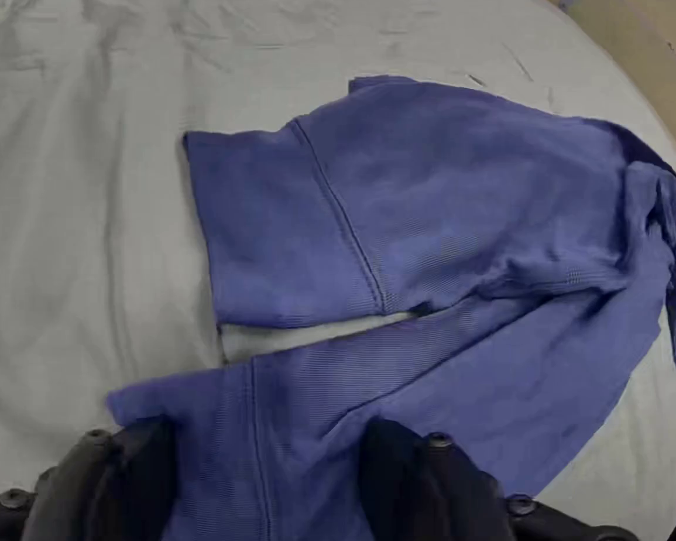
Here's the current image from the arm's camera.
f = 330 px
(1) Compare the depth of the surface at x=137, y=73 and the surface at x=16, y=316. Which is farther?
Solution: The surface at x=137, y=73 is more distant.
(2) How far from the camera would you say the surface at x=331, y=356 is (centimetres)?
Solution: Maybe 11.7 cm.
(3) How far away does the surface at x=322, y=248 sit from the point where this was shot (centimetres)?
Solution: Somewhere near 11.0 cm.
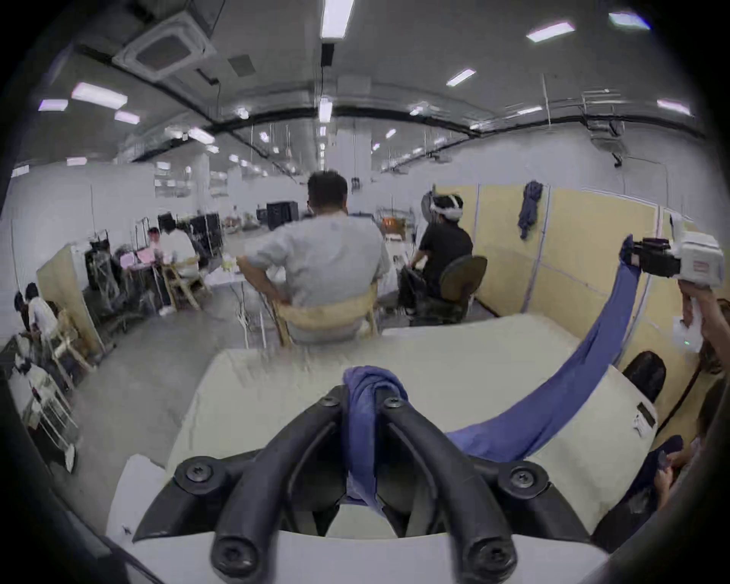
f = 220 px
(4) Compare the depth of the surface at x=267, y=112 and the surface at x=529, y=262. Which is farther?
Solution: The surface at x=267, y=112 is more distant.
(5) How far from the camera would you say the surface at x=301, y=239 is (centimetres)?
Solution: Maybe 82.3 cm.
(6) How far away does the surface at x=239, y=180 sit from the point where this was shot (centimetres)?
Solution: Somewhere near 608.2 cm.
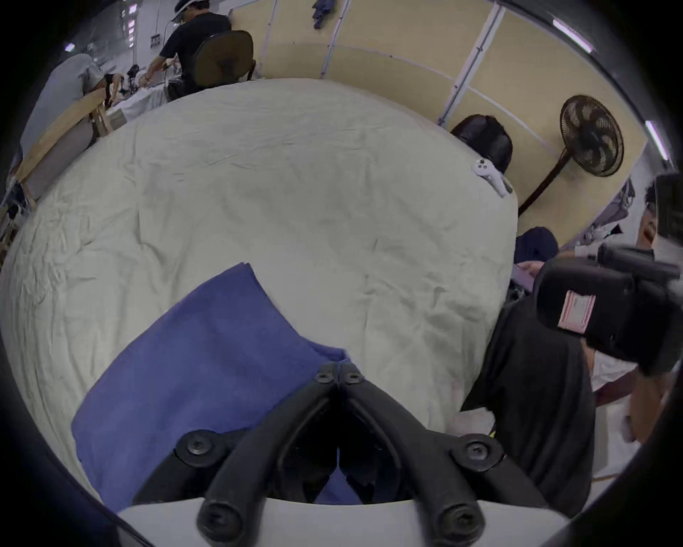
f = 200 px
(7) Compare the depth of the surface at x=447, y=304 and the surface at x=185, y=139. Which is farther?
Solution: The surface at x=185, y=139 is more distant.
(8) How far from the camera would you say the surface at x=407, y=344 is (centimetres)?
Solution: Maybe 16.6 cm.
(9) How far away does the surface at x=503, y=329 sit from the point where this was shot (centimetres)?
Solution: Somewhere near 17.5 cm.
